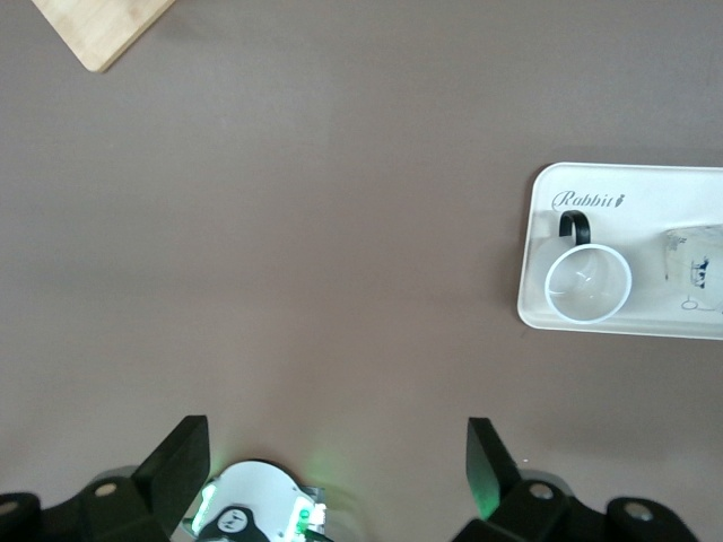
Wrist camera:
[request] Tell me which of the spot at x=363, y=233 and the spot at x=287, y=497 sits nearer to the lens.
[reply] Between the spot at x=287, y=497 and the spot at x=363, y=233, the nearer to the camera turns out to be the spot at x=363, y=233.
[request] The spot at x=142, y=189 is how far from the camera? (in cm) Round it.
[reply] The distance from the camera to the spot at x=142, y=189 is 61 centimetres.
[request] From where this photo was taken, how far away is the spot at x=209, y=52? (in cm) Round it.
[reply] The spot at x=209, y=52 has a depth from the camera of 55 centimetres.
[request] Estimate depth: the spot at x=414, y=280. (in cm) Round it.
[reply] The camera is separated from the spot at x=414, y=280 by 61 centimetres.
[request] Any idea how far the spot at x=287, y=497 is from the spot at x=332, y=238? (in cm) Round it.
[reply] The estimated distance from the spot at x=332, y=238 to the spot at x=287, y=497 is 42 centimetres.
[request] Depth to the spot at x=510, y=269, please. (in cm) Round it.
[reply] Seen from the camera, the spot at x=510, y=269 lies at a depth of 59 centimetres.
